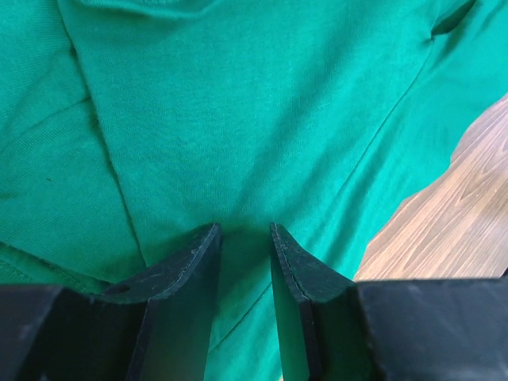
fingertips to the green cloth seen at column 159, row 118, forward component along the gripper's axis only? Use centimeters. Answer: 1.7cm along the approach axis.
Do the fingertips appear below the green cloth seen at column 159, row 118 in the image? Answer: Yes.
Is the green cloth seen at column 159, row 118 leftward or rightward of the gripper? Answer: Going by the photo, left.
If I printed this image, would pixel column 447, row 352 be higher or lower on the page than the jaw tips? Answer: In the image, pixel column 447, row 352 appears lower than the jaw tips.
